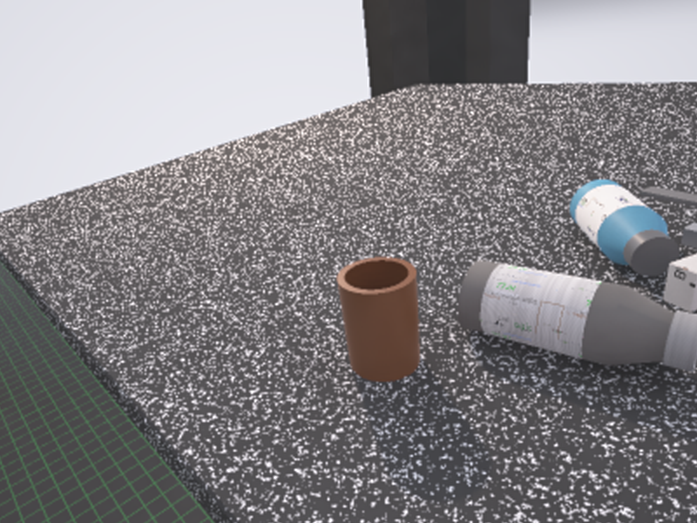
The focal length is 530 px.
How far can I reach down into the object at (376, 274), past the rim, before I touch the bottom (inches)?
2.3
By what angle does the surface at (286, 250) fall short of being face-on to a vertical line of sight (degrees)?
0
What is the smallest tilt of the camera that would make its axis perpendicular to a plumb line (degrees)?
25
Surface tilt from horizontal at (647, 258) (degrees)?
90
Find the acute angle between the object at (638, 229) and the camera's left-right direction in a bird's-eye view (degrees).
88
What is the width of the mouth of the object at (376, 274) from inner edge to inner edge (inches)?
1.5
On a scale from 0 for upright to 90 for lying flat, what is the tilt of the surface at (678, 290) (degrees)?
0
